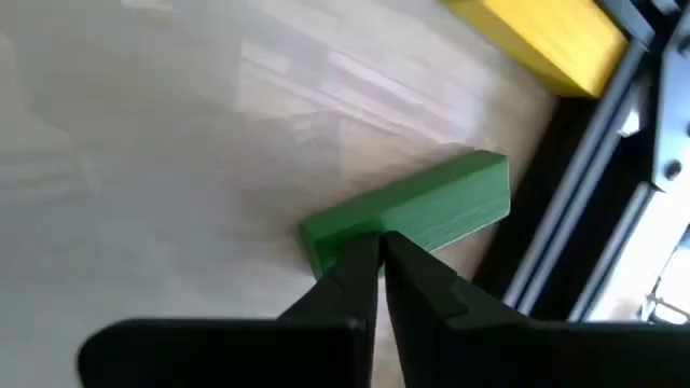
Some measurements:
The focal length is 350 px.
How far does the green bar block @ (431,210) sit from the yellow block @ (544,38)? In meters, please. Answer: approx. 0.066 m
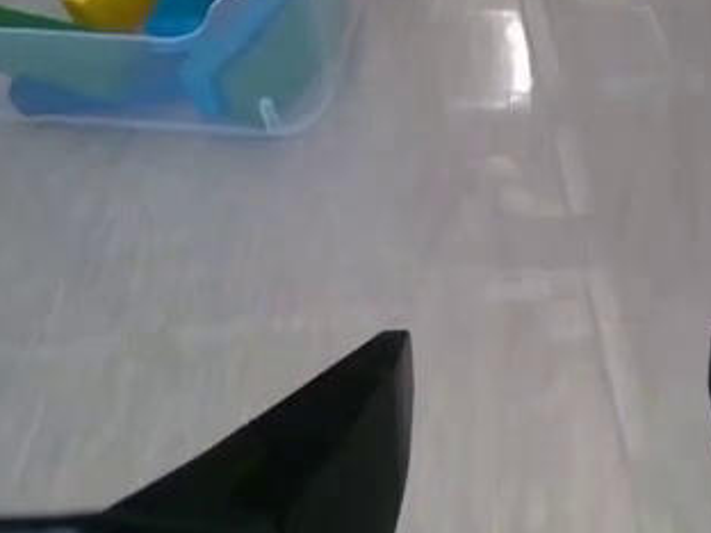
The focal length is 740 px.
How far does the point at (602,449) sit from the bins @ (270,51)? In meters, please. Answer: approx. 0.194 m
